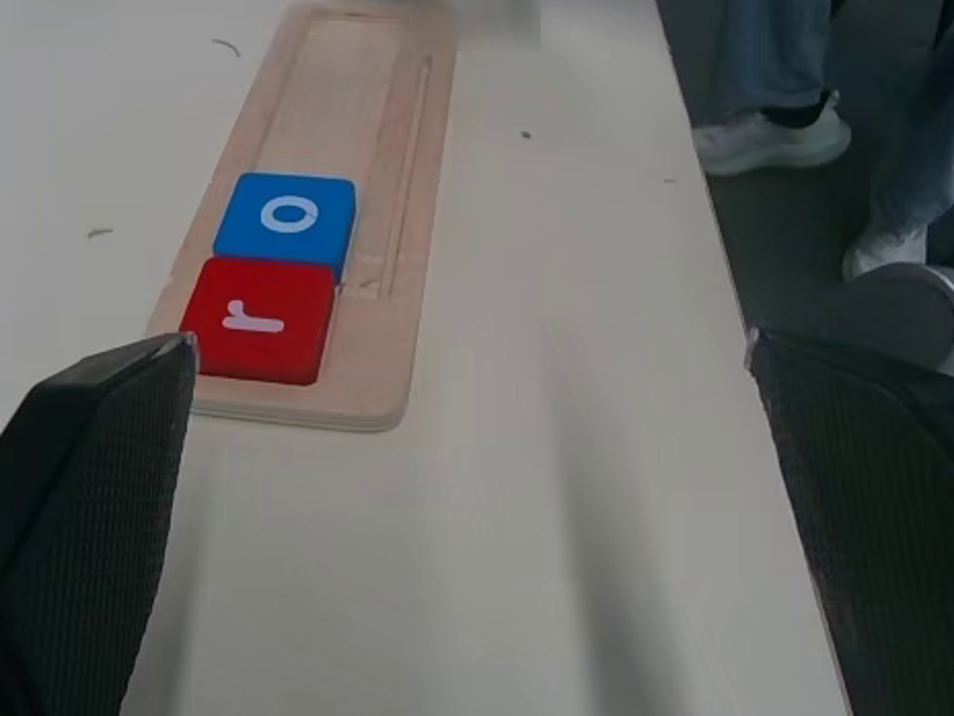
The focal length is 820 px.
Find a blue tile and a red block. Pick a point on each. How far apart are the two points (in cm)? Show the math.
Blue tile: pixel (282, 219), depth ≈ 21.1 cm
Red block: pixel (255, 313), depth ≈ 18.9 cm
Gap across the image ≈ 2.4 cm
Depth gap = 21.1 - 18.9 = 2.2 cm
Total distance = √(gap across the image² + depth gap²) = √(2.4² + 2.2²) = 3.3 cm
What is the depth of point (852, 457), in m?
0.082
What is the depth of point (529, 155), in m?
0.249
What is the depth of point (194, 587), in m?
0.157
